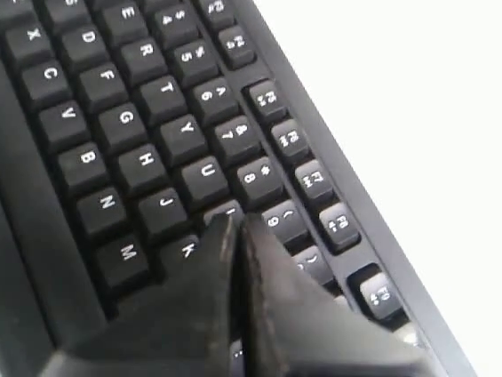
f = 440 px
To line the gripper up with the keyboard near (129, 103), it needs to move 4.1 centimeters left.
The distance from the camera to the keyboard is 17.0 centimeters.
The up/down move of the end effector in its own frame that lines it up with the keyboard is 2.9 centimeters up.
